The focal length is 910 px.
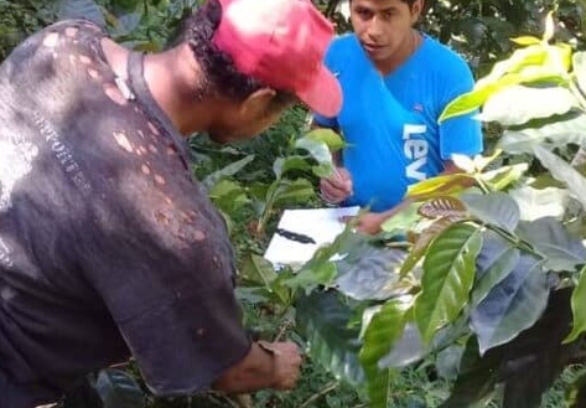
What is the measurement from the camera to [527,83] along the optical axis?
1195 mm

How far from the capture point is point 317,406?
101 inches

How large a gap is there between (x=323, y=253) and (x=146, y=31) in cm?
266

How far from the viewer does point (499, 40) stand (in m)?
4.36

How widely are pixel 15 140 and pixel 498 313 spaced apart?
2.80 feet

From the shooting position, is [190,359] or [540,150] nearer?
[540,150]

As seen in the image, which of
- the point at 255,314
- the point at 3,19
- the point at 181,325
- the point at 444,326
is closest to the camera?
the point at 444,326

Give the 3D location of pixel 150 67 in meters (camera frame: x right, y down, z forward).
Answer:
(-0.23, -0.22, 1.50)

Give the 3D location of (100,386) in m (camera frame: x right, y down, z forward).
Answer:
(-0.40, 0.38, 1.88)

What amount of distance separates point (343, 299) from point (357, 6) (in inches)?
45.1

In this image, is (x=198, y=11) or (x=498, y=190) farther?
(x=198, y=11)

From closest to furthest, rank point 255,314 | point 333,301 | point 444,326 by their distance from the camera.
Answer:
point 444,326, point 333,301, point 255,314

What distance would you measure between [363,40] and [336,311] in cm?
115

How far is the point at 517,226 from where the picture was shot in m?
0.95

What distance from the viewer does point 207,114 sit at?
4.92 feet

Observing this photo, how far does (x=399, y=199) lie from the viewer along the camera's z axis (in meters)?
2.65

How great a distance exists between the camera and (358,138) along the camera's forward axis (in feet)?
8.78

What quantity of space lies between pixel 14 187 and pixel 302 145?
537mm

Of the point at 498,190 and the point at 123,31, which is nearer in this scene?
the point at 498,190

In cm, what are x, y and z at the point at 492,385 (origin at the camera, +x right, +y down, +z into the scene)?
(23, 21, 107)

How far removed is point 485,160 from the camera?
1189 mm

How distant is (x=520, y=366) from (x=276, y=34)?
2.19ft

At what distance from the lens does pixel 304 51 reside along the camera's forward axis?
145 cm
